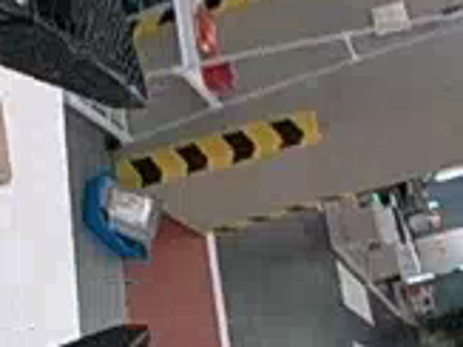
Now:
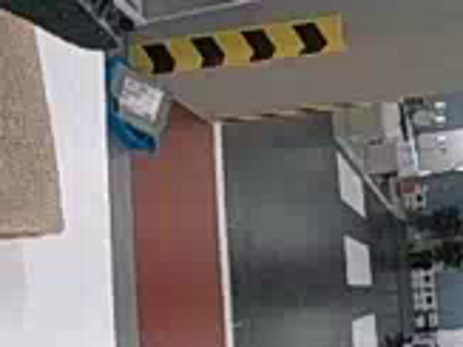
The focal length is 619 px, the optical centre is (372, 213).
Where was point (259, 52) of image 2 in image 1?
[241, 152]
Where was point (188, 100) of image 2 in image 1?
[178, 212]
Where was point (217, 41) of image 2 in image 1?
[199, 146]
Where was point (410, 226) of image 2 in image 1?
[421, 330]
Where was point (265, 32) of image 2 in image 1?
[244, 133]
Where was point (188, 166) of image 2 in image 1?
[184, 276]
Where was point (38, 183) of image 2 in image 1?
out of view
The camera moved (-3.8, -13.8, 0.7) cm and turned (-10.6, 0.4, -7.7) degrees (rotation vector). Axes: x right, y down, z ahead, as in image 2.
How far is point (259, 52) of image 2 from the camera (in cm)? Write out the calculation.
In image 1: (241, 152)
Lens distortion: small
With the camera's turn undone = (241, 152) rotated by (10.6, -0.4, 7.7) degrees = (249, 15)
Disparity in y = 15 - 52 = -37 px
Pixels from centre = 15 - 213 = -198 px
Depth = (focal length * move down - pixels from centre * move ahead) / disparity = (619 * (-13.8) - (-198) * 0.7) / (-37) = (-8542.2 - (-138.6)) / (-37) = -8403.6 / (-37) = 227.1 cm
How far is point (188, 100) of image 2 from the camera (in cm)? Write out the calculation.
In image 1: (178, 212)
Lens distortion: small
With the camera's turn undone = (178, 212) rotated by (10.6, -0.4, 7.7) degrees = (179, 69)
Disparity in y = 69 - 100 = -31 px
Pixels from centre = 69 - 213 = -144 px
Depth = (focal length * move down - pixels from centre * move ahead) / disparity = (619 * (-13.8) - (-144) * 0.7) / (-31) = (-8542.2 - (-100.8)) / (-31) = -8441.4 / (-31) = 272.3 cm
